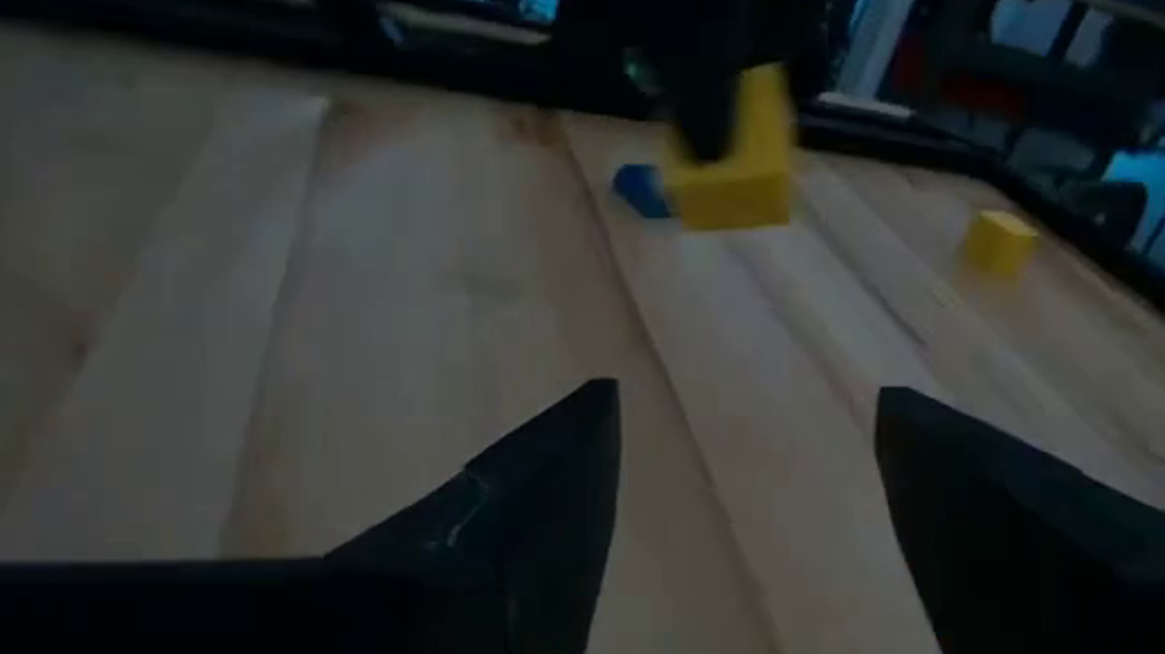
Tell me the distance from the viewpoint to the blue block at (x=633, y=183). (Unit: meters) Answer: About 0.409 m from the camera.
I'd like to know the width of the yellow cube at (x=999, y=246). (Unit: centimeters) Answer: Around 3.9 cm across.
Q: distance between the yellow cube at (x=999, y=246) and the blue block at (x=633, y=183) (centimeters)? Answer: Straight line: 23.9 cm.
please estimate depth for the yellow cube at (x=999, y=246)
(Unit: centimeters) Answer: Maybe 46.6 cm.
